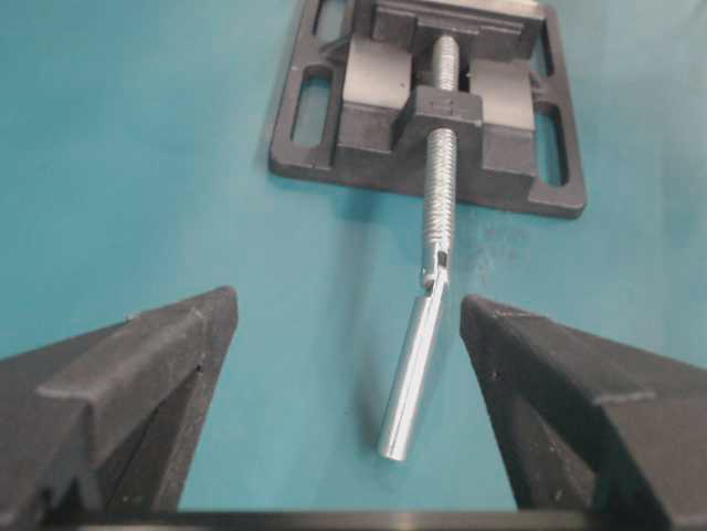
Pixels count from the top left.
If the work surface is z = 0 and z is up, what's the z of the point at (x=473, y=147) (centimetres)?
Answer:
3.9 cm
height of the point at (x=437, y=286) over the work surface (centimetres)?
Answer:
4.7 cm
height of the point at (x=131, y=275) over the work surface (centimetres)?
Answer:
0.0 cm
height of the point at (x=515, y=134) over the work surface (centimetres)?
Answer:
2.8 cm
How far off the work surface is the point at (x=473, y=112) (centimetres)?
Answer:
5.3 cm
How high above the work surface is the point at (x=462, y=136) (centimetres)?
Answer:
4.4 cm
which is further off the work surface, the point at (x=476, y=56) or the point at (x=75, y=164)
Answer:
the point at (x=476, y=56)
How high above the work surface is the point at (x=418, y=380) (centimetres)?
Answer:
2.9 cm
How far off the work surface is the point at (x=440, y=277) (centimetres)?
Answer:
4.9 cm
